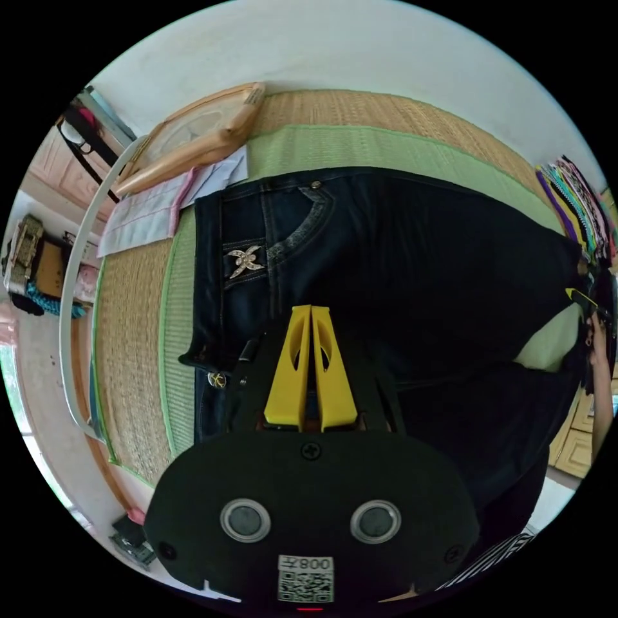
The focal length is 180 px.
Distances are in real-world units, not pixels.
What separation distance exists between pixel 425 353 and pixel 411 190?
20.9cm

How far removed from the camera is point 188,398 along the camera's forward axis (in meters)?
0.183

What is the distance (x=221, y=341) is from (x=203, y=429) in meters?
0.119

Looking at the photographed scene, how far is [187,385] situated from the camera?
0.185m

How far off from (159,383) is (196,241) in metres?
0.201

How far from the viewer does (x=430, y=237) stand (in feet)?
0.583

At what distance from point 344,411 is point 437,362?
15.5 cm

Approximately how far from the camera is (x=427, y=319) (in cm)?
16.8

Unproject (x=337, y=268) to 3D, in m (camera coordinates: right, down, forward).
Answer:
(0.026, -0.047, 0.177)

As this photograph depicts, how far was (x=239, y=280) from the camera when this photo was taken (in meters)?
0.182

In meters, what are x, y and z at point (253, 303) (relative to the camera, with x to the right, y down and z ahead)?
(-0.060, -0.012, 0.179)

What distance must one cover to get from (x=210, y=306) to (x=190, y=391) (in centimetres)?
11.3

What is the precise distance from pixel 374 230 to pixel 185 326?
0.253 m

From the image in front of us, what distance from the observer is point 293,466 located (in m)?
0.043

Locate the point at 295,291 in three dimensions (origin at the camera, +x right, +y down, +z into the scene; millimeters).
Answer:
(-17, -24, 176)

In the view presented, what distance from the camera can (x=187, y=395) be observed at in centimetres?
18.3

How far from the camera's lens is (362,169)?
0.193 meters

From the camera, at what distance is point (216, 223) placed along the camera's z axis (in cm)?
18.9
